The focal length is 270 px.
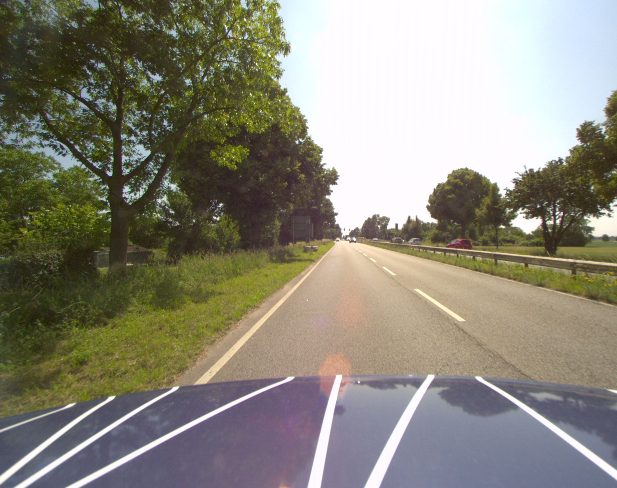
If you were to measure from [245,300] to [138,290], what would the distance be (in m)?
2.93

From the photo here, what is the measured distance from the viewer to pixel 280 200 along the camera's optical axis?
2356 centimetres

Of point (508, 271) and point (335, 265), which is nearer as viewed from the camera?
point (508, 271)

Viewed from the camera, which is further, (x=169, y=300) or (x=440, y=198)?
(x=440, y=198)

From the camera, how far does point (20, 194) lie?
2774 centimetres

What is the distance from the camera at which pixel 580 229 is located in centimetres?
6734

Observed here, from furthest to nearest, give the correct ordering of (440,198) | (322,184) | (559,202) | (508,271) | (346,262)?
(440,198)
(559,202)
(322,184)
(346,262)
(508,271)

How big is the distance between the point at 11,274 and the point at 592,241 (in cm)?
10827

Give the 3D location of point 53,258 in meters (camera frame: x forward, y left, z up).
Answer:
(14.80, 12.16, -0.67)

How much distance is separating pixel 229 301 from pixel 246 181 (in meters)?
14.8

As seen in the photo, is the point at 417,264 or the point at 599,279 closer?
the point at 599,279

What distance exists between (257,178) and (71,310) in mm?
15155

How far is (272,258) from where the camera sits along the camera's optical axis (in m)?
17.4

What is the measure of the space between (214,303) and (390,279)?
6.36 meters

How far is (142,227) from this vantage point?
33.6 feet

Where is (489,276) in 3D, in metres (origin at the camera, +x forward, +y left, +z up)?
(9.85, -7.10, -1.28)

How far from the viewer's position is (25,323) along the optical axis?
4.46 m

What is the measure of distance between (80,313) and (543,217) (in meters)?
32.9

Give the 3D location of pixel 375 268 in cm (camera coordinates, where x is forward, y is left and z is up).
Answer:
(1405, -362, -128)

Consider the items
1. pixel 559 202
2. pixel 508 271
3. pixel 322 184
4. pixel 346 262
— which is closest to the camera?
pixel 508 271

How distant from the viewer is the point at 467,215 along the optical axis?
4426 cm

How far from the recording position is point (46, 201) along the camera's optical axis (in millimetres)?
28985

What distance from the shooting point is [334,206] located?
6327 cm
